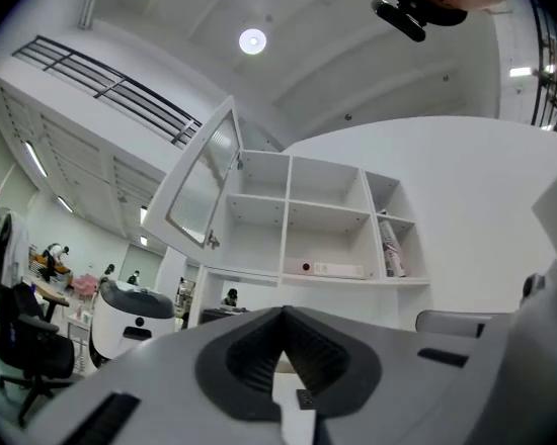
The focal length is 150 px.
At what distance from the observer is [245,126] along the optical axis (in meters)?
3.669

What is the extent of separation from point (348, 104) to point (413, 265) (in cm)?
462.8

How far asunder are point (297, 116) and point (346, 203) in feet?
13.680

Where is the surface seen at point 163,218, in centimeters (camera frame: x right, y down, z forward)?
(-26.5, -1.2, 30.8)

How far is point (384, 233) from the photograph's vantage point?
1.996ft

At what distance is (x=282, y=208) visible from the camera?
2.339ft

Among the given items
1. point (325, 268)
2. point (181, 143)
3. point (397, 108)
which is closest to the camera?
point (325, 268)

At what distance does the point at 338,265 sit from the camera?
0.531 meters

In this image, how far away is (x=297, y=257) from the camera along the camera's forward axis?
0.790 meters

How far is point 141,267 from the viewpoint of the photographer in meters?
4.280

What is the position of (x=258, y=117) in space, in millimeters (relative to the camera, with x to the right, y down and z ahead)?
(-515, -2724, 3577)

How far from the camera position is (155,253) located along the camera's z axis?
15.792 ft

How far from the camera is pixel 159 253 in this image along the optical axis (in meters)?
4.809

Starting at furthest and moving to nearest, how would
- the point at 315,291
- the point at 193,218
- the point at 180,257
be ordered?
the point at 180,257 → the point at 315,291 → the point at 193,218

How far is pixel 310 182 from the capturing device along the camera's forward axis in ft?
3.191

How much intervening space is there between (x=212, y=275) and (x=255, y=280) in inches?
6.72

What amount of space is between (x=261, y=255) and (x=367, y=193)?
0.632 meters

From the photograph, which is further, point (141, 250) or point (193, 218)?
point (141, 250)

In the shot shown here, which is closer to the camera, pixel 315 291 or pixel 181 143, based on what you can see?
pixel 315 291

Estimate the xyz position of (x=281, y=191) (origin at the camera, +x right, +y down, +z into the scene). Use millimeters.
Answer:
(16, -201, 985)

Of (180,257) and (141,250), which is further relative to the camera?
(141,250)

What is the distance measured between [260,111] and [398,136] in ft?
11.607

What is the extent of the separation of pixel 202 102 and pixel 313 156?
9.054 feet
